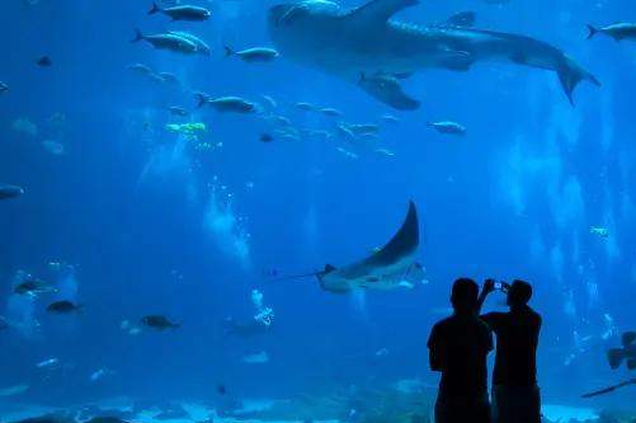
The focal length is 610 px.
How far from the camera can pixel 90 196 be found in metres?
56.8

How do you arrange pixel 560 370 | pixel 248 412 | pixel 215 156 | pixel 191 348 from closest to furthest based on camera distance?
pixel 248 412 < pixel 560 370 < pixel 191 348 < pixel 215 156

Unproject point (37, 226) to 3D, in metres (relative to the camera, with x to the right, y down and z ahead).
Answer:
(-16.83, 1.00, 39.20)

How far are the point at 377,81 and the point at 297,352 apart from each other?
84.7 ft

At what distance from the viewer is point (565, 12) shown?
92.4 ft

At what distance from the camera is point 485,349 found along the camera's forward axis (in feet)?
11.0

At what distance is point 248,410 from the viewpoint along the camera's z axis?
817 inches

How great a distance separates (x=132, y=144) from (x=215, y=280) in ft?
69.7

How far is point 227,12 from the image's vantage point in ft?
96.9

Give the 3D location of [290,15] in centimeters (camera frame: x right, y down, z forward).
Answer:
(-38, -291, 932)

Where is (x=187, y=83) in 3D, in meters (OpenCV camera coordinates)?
(-8.92, -8.89, 44.23)

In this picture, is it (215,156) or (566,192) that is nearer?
(215,156)

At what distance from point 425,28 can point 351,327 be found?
43.0 metres

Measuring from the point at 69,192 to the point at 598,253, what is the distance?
2022 inches

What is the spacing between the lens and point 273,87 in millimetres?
41582

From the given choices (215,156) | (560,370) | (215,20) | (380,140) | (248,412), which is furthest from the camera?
(380,140)

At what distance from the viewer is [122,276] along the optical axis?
45.8 m

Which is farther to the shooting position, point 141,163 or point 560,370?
point 141,163

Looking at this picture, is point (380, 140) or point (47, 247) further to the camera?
point (380, 140)

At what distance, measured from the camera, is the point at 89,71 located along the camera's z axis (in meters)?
39.8

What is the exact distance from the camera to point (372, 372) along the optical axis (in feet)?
80.5

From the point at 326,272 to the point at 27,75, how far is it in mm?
39020

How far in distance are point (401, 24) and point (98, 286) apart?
41307mm
